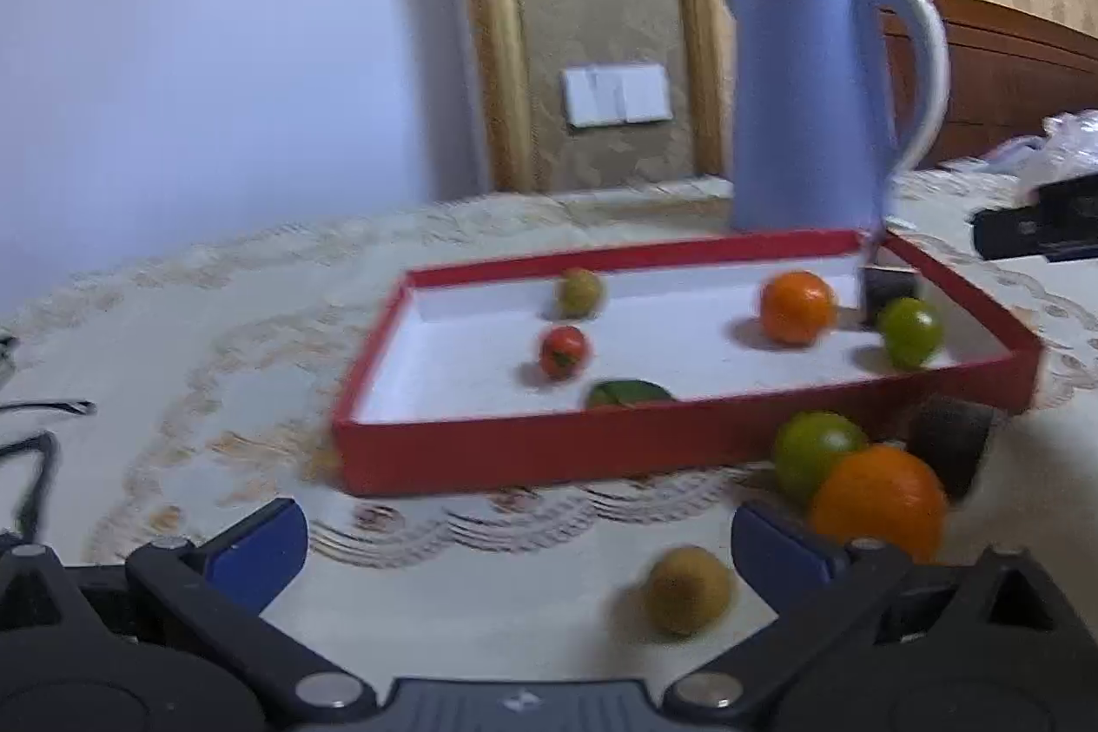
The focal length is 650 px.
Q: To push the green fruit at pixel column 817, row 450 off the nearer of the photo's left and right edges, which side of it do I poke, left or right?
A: left
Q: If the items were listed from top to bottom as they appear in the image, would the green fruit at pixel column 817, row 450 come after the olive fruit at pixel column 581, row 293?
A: yes
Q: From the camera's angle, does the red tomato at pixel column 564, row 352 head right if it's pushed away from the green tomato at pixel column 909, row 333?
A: no
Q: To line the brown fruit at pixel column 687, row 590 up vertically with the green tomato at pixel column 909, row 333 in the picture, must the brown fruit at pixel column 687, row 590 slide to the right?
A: yes
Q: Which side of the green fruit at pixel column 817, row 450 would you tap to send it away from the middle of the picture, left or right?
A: left
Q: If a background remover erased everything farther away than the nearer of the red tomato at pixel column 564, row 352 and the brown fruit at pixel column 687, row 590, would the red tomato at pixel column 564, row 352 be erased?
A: yes
